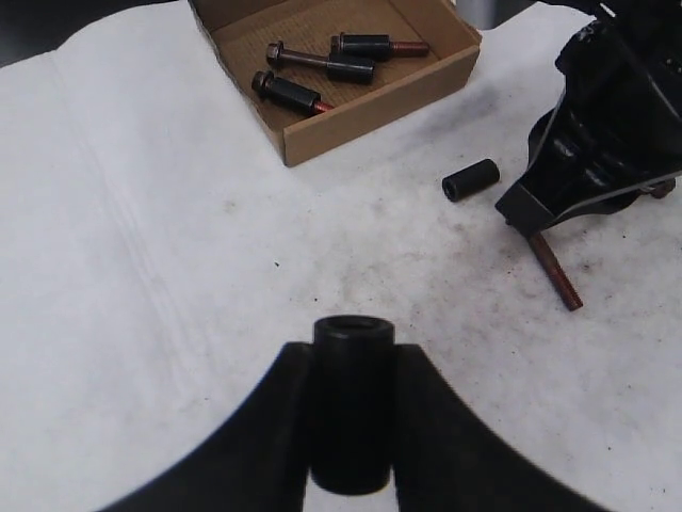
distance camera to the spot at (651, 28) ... 19 centimetres
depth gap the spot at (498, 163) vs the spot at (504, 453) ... 29 centimetres
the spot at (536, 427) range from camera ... 29 centimetres
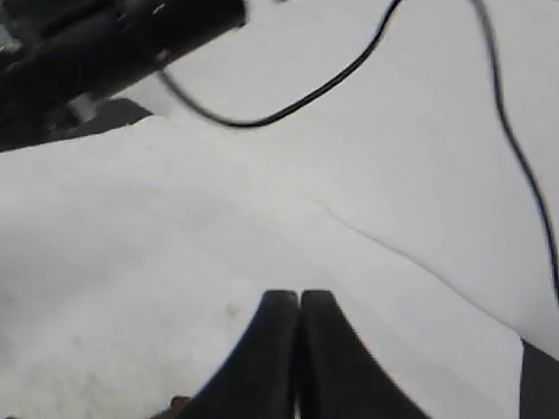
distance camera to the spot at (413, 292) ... 69 centimetres
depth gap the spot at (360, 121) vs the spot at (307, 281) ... 14 centimetres
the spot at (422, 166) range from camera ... 73 centimetres
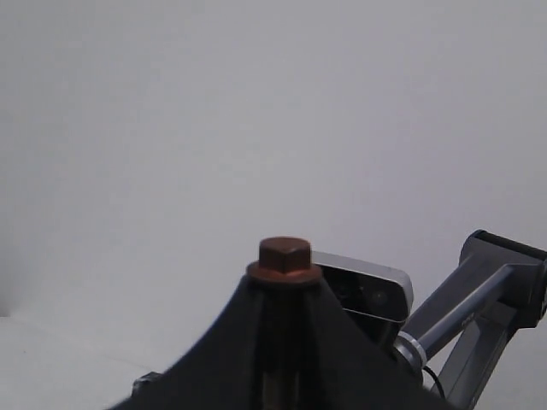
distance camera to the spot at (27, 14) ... 68 centimetres
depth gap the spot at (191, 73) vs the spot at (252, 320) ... 56 centimetres
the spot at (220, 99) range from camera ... 65 centimetres
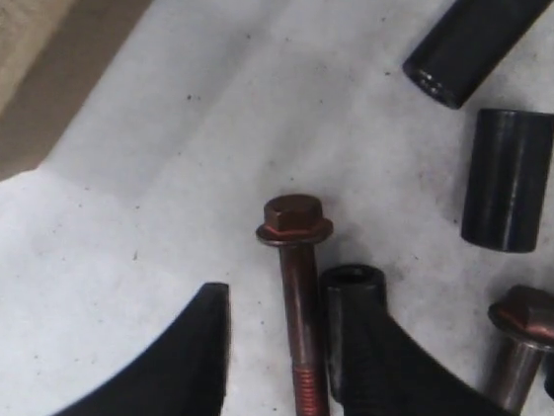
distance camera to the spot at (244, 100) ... 13 centimetres
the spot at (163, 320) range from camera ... 15 centimetres
